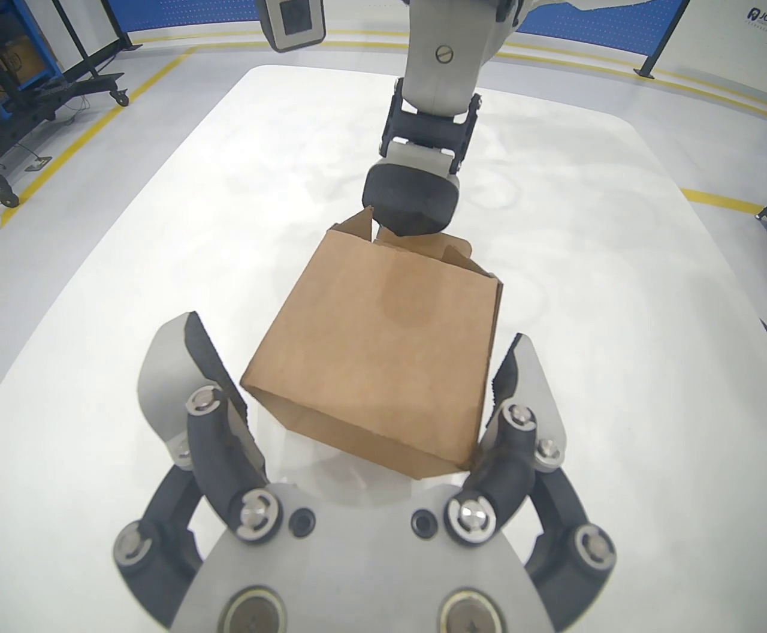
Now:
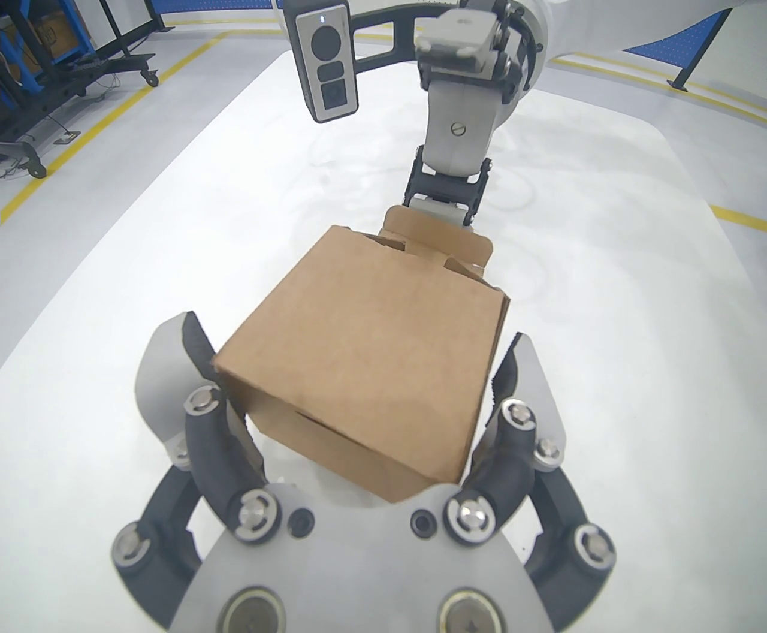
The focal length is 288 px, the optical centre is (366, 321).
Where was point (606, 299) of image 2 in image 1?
[598, 293]
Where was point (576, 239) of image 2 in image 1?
[562, 235]
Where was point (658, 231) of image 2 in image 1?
[641, 221]
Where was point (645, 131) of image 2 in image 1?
[618, 122]
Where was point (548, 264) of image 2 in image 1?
[537, 262]
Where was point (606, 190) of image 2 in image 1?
[587, 184]
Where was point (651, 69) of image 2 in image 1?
[617, 59]
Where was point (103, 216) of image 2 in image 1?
[81, 241]
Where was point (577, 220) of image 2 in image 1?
[562, 215]
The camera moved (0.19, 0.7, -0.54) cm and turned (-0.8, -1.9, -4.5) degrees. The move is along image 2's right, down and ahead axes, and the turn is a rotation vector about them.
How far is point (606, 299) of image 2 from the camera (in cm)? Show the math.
In image 1: (598, 293)
Lens distortion: too large to triangulate
Depth by eye ≈ 21.8 cm
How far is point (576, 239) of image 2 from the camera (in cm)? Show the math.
In image 1: (562, 235)
Lens distortion: small
Without the rotation = (562, 235) rotated by (0.8, 1.9, 4.5) degrees = (584, 245)
Parallax in x = 584 - 576 = 8 px, too small to triangulate
Depth by eye ≈ 25.1 cm
